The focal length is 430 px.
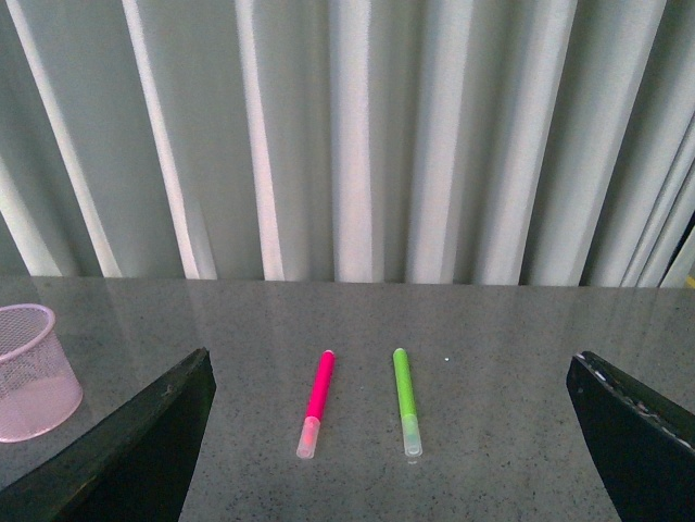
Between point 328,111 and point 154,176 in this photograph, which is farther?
point 154,176

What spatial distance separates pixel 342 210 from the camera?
2.014 feet

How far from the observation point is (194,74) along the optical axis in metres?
0.539

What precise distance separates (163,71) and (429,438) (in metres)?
0.502

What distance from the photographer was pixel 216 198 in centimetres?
63.1

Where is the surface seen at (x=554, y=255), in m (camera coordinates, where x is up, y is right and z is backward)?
(0.017, 0.302, -0.630)

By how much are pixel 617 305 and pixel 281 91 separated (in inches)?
21.33

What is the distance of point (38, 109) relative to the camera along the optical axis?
58.0 cm

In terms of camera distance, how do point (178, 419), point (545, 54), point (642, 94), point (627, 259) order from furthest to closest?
point (627, 259) → point (642, 94) → point (545, 54) → point (178, 419)

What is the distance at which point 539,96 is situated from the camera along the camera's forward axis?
0.505 m

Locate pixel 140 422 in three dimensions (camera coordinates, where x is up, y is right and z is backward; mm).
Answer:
(-27, -35, -73)

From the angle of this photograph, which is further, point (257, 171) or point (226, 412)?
point (257, 171)

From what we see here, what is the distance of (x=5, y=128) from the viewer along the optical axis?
1.853ft

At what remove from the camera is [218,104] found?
567 mm

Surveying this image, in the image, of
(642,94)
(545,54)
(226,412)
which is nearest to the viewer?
(226,412)

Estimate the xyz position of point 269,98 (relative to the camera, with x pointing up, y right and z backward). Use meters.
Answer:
(0.205, -0.095, -0.526)

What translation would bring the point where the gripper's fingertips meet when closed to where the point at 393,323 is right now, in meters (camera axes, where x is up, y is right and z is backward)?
(-0.053, 0.052, -0.471)

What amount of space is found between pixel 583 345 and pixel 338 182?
37.6 cm

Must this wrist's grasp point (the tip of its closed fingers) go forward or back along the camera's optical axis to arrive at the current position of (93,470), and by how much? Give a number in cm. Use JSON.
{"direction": "back", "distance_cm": 3.7}

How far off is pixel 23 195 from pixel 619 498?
29.43 inches

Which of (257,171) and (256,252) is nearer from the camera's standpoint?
(257,171)

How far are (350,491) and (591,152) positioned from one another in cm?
48.5

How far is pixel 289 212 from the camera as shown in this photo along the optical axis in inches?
24.42

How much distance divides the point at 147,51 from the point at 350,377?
1.421 ft

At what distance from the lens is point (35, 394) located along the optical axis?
39.0cm

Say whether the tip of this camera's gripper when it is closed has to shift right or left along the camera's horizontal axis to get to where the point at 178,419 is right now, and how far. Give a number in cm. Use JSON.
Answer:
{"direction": "left", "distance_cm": 4.0}

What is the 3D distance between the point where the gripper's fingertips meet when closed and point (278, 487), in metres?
0.317
